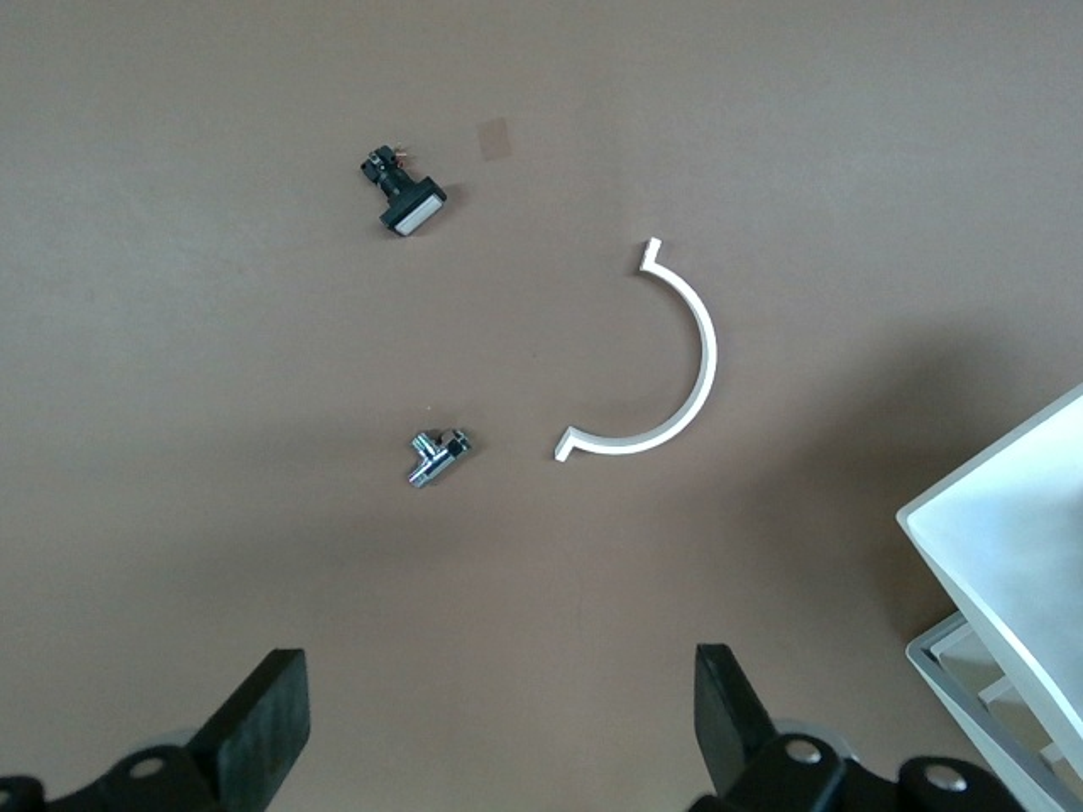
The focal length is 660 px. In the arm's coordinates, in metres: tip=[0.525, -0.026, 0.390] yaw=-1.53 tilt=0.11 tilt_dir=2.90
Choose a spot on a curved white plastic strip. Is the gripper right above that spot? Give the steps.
Curved white plastic strip: at (577, 438)
Where the gripper would land: (549, 394)
Offset right in the picture ≈ 0.023 m
Offset up in the picture ≈ -0.036 m
Picture right, in the arm's axes = (cos(yaw), sin(yaw)) = (cos(-1.53), sin(-1.53)) = (0.041, -0.999)
Picture up, in the arm's axes = (-sin(yaw), cos(yaw)) = (0.999, 0.041)
Move = offset right * picture right + offset up * picture up = 0.023 * (0.041, -0.999) + (-0.036) * (0.999, 0.041) = (-0.035, -0.024) m
New position = tip + move = (0.525, -0.026) + (-0.035, -0.024) = (0.490, -0.050) m
Length of the move = sqrt((-0.035)^2 + (-0.024)^2) = 0.042 m
Lined up (within 0.02 m)? 0.042 >= 0.02, so no
